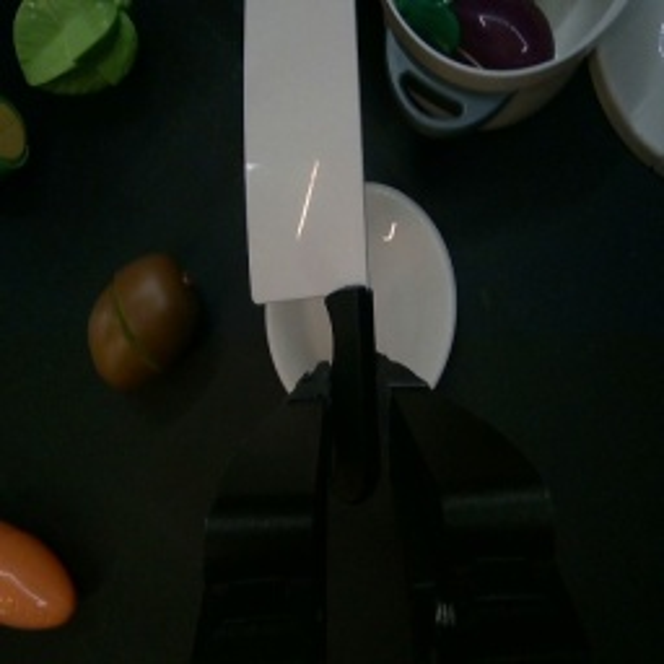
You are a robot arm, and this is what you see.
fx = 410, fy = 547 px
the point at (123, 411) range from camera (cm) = 25.2
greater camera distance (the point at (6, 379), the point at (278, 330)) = point at (6, 379)
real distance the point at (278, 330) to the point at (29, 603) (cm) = 18.1
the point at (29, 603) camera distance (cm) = 22.6
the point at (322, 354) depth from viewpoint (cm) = 22.7
